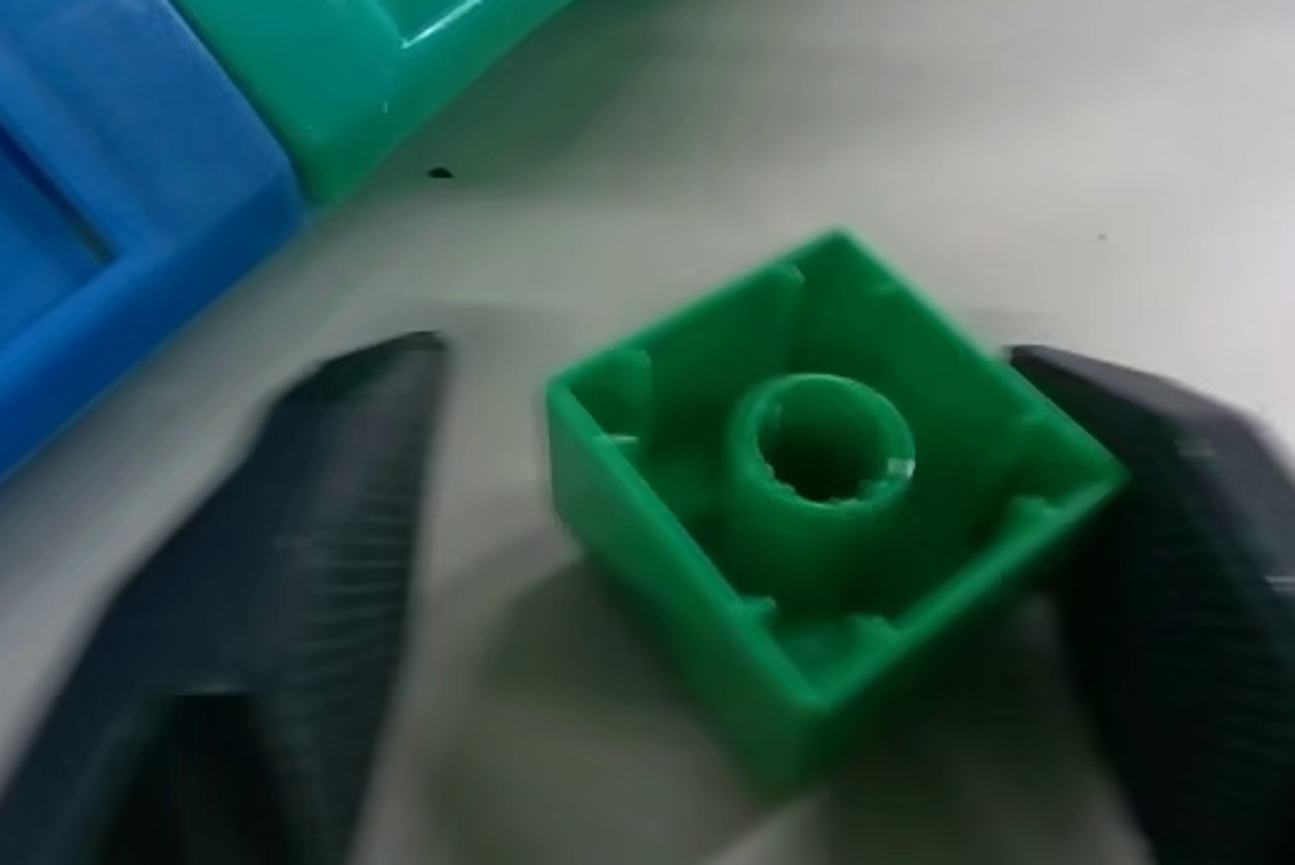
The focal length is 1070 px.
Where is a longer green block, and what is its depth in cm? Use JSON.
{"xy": [798, 427], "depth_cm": 9.3}
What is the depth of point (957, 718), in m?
0.087
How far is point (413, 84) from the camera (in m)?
0.098
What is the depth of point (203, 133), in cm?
8.3
